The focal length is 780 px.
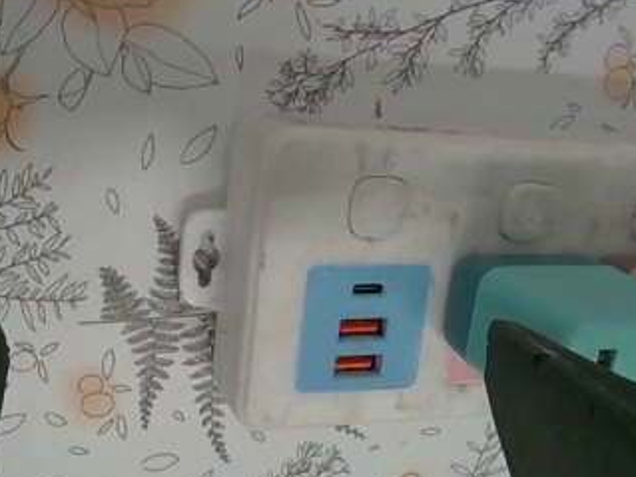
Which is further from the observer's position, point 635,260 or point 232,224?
point 635,260

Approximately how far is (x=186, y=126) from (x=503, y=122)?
0.307 feet

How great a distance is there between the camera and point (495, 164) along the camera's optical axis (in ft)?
0.655

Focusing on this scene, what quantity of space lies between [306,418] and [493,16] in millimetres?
121

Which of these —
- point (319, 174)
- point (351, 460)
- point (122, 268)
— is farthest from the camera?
point (351, 460)

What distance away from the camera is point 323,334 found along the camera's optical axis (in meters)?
0.196

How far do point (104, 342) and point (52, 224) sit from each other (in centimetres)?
3.6

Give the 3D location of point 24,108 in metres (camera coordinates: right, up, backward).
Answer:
(-0.071, 0.032, -0.184)

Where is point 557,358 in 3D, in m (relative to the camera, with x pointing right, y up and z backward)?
(0.035, -0.018, -0.121)

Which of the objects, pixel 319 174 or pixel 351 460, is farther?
pixel 351 460

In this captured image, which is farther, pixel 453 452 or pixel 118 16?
pixel 453 452

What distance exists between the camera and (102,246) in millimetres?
200

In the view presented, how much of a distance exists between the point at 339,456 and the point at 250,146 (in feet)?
0.361

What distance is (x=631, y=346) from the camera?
0.170m

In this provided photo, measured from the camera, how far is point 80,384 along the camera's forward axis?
20.8 cm

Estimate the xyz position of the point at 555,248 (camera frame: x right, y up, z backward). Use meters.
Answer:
(0.062, -0.003, -0.214)

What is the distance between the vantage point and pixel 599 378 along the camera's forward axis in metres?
0.113

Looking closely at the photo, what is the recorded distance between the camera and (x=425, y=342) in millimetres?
207

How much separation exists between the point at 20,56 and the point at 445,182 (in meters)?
0.107

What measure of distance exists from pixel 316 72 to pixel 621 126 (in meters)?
0.102

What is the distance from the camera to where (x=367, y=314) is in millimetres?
198

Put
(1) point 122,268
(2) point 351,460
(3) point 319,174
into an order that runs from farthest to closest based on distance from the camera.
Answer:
(2) point 351,460 > (1) point 122,268 > (3) point 319,174

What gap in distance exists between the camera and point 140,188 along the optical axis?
20.0cm
